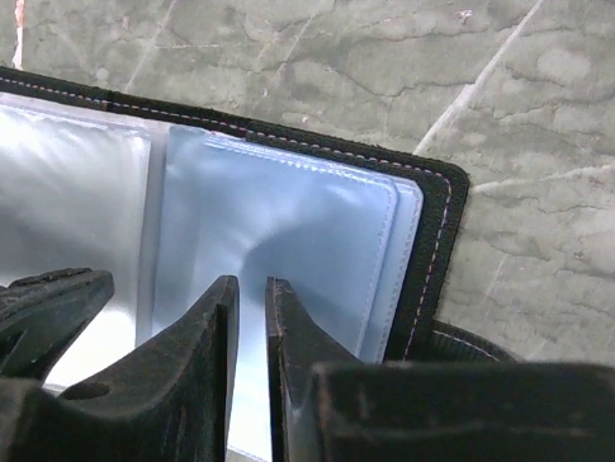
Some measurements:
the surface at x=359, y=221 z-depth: 5.5 inches
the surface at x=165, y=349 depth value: 3.7 inches
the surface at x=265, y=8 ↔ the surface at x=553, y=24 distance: 2.6 inches
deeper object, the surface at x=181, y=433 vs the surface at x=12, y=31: the surface at x=12, y=31
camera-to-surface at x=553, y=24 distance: 4.7 inches
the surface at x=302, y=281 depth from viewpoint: 5.9 inches
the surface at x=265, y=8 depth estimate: 5.5 inches
